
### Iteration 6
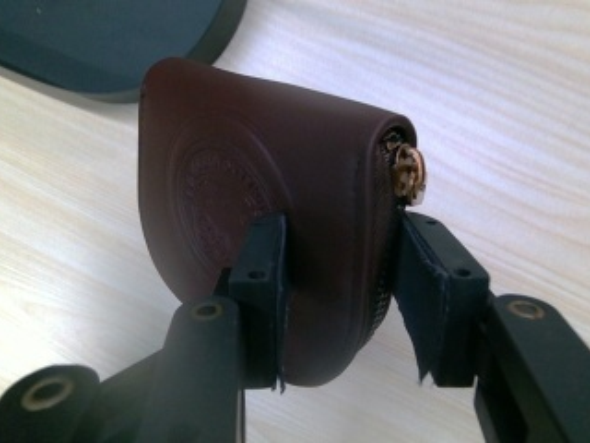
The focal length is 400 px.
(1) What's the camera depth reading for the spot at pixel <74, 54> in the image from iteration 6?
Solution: 23.3cm.
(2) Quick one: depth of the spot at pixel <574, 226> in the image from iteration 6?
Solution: 22.0cm.

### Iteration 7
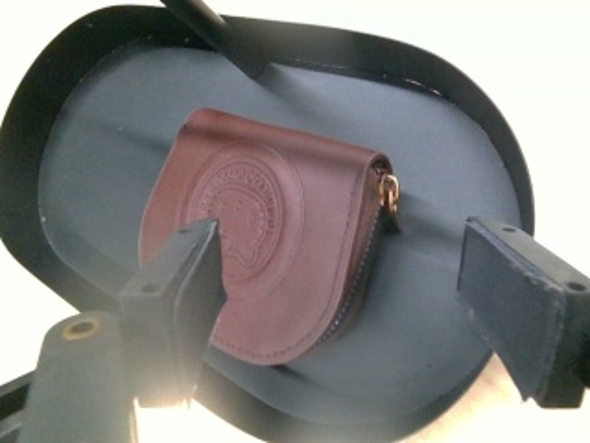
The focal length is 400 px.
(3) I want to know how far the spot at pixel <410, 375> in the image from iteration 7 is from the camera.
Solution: 14.7cm.
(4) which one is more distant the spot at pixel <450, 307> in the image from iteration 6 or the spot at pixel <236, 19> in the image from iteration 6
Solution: The spot at pixel <236, 19> in the image from iteration 6.
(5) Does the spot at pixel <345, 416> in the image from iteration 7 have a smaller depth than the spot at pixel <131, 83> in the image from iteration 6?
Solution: Yes.
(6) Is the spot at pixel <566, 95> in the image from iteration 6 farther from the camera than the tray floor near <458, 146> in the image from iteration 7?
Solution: Yes.
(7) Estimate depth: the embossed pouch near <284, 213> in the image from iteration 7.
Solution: 13.6cm.
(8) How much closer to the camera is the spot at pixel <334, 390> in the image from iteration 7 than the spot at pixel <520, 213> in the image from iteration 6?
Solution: 6.5cm.
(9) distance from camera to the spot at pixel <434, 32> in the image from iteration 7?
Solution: 17.2cm.
